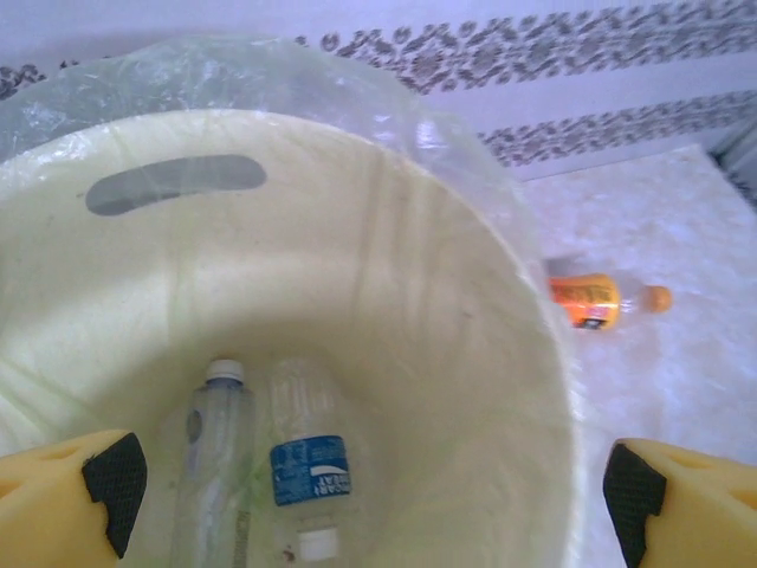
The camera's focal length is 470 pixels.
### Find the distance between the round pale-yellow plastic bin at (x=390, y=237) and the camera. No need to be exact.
Approximately 25 cm.

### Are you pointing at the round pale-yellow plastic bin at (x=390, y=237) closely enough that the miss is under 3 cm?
Yes.

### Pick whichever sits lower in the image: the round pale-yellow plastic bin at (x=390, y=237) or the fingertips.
The fingertips.

